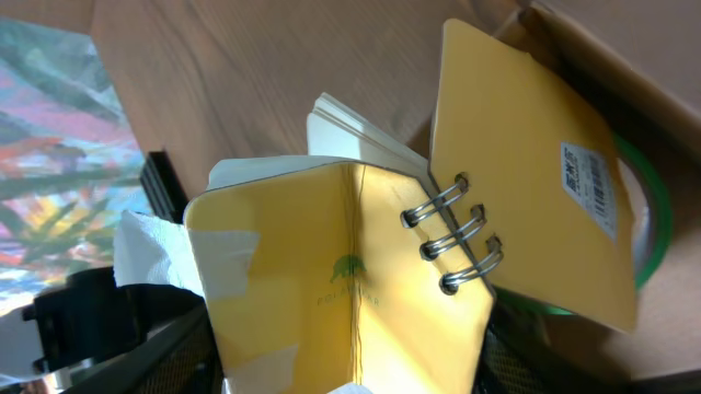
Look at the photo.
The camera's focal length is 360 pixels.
Prompt: depth from camera for point [107, 234]
Reply in plain English.
Response: Point [107, 234] appears at a camera distance of 122.8 centimetres.

Prompt: depth from camera for point [163, 89]
Reply in plain English.
Response: Point [163, 89] appears at a camera distance of 48.7 centimetres.

Prompt: depth from camera for point [298, 262]
Reply in plain English.
Response: Point [298, 262] appears at a camera distance of 8.6 centimetres.

Prompt: depth from camera for point [248, 323]
Reply in plain English.
Response: Point [248, 323] appears at a camera distance of 8.3 centimetres.

Prompt: depth from camera for point [53, 137]
Reply in plain English.
Response: Point [53, 137] appears at a camera distance of 82.4 centimetres.

